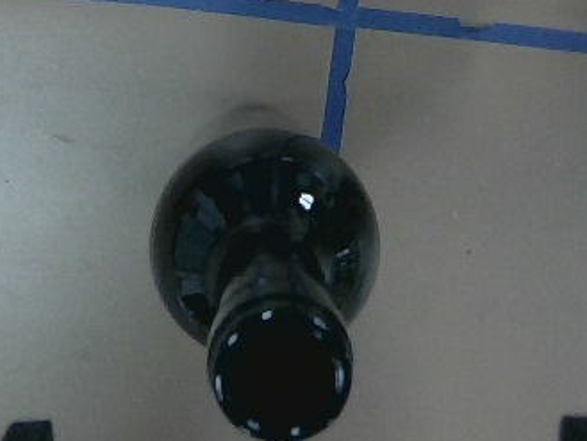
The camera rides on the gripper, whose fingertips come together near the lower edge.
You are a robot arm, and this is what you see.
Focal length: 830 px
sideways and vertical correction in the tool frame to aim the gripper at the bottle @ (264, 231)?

Move the gripper 0.5 cm left and 2.7 cm up.

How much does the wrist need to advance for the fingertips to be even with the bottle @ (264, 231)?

6.2 cm ahead.

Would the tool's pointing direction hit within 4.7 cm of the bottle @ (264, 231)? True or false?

true

